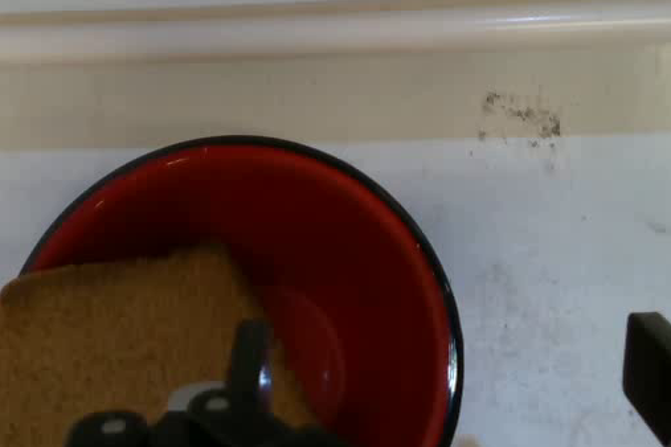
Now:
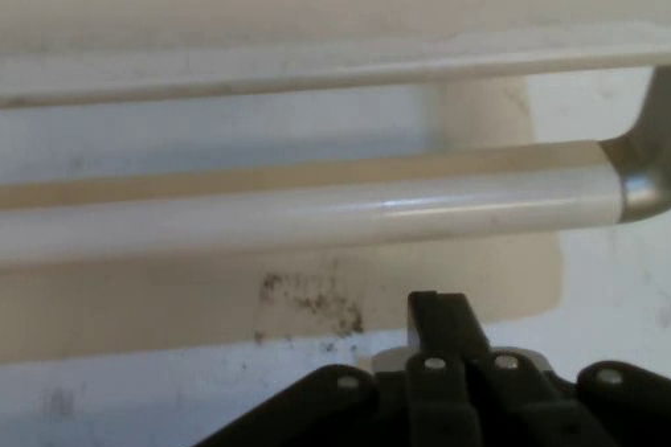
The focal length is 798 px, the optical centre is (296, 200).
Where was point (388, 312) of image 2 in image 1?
[580, 122]
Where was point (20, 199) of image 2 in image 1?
[356, 7]
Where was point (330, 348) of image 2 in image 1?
[534, 144]
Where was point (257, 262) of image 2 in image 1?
[481, 84]
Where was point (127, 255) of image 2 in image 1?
[422, 46]
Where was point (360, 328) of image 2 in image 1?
[558, 132]
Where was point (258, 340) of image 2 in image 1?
[481, 137]
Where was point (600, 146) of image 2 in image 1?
out of view
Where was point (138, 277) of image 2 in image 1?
[394, 91]
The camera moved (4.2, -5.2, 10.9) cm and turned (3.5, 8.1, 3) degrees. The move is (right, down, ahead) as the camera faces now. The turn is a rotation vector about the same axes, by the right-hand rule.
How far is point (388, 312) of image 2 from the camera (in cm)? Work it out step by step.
In image 1: (580, 122)
Lens distortion: small
With the camera's turn undone = (580, 122) rotated by (-3.5, -8.1, -3) degrees = (454, 162)
Shift in y = 162 - 312 = -150 px
Pixels from centre = 162 - 200 = -38 px
Depth = (focal length * move down - pixels from centre * move ahead) / shift = (798 * (-5.2) - (-38) * 10.9) / (-150) = (-4149.6 - (-414.2)) / (-150) = -3735.4 / (-150) = 24.9 cm
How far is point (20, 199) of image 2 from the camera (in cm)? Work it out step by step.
In image 1: (356, 7)
Lens distortion: small
With the camera's turn undone = (356, 7) rotated by (-3.5, -8.1, -3) degrees = (234, 58)
Shift in x = 234 - 20 = 214 px
Pixels from centre = 234 - 296 = -62 px
Depth = (focal length * move right - pixels from centre * move ahead) / shift = (798 * 4.2 - (-62) * 10.9) / 214 = (3351.6 - (-675.8)) / 214 = 4027.4 / 214 = 18.8 cm
